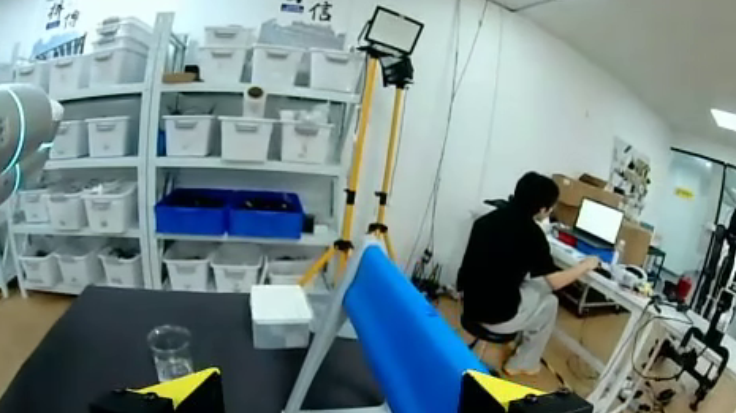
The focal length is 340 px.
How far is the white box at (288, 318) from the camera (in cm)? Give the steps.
Real size ≈ 10.1 cm
Endpoints: (252, 318), (311, 318)
Apparent size = 311 - 252 = 59 px
Depth = focal length × real size / apparent size = 340 × 10.1 / 59 = 58.2 cm
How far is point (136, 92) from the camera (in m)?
1.442
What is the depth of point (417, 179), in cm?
249.5
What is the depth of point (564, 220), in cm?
254.1
